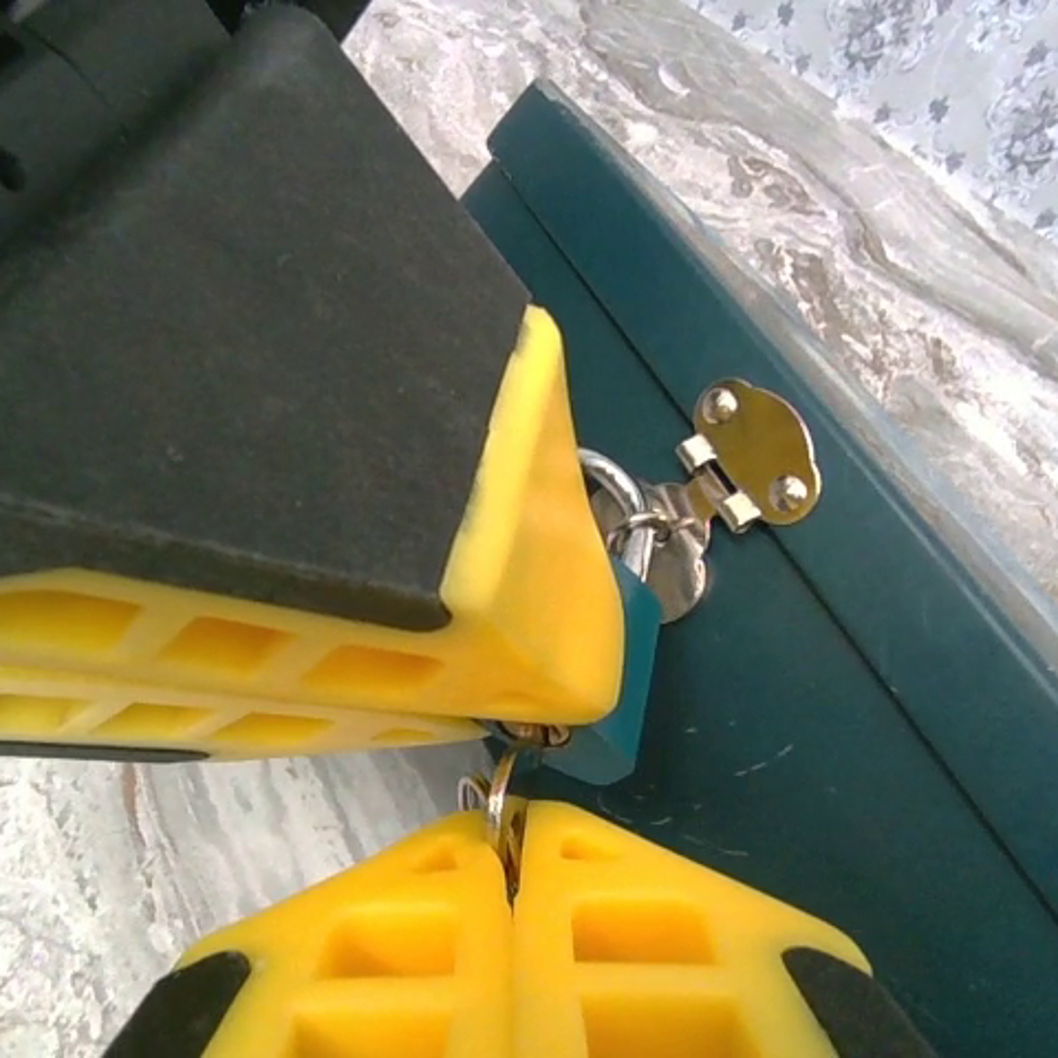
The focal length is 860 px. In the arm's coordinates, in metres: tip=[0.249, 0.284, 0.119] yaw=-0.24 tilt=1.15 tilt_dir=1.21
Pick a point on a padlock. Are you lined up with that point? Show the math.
Padlock: at (596, 754)
Spot straight below the gripper: (388, 1032)
Offset right in the picture ≈ 0.007 m
Offset up in the picture ≈ 0.009 m
Picture right, in the arm's axes = (cos(yaw), sin(yaw)) = (cos(-0.24), sin(-0.24)) = (0.971, -0.238)
Picture up, in the arm's axes = (-sin(yaw), cos(yaw)) = (0.238, 0.971)
Move = offset right * picture right + offset up * picture up = 0.007 * (0.971, -0.238) + 0.009 * (0.238, 0.971) = (0.009, 0.007) m
New position = tip + move = (0.249, 0.284) + (0.009, 0.007) = (0.258, 0.291) m
Distance to move = sqrt(0.009^2 + 0.007^2) = 0.011 m
Lined up (within 0.02 m)? 0.011 < 0.02, so yes
